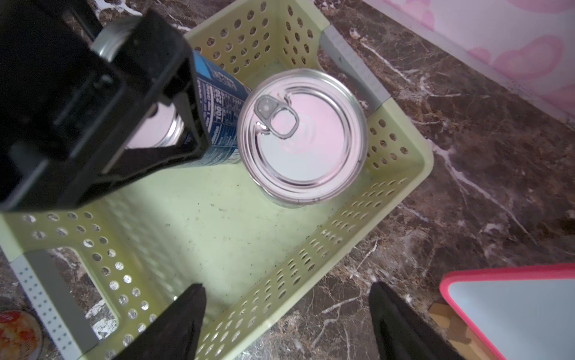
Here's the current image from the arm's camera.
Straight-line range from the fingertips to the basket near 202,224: 16.4cm.
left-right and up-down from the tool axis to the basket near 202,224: Left by 9.5cm; down by 5.7cm.
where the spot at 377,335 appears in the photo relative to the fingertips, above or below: Below.
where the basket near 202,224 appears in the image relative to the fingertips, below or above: Above.
